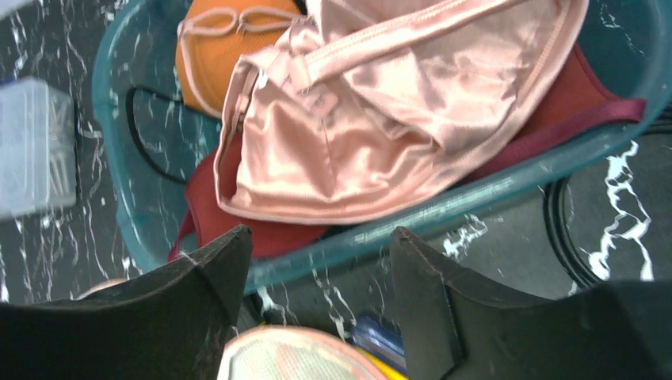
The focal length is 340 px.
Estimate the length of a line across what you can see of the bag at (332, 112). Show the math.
Real size ≈ 20.1 cm
Endpoints: (223, 112), (532, 112)
Size in pixels = 532 − 223 = 309 px
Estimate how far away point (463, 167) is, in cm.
20.0
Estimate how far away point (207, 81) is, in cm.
26.5
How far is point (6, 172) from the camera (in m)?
0.340
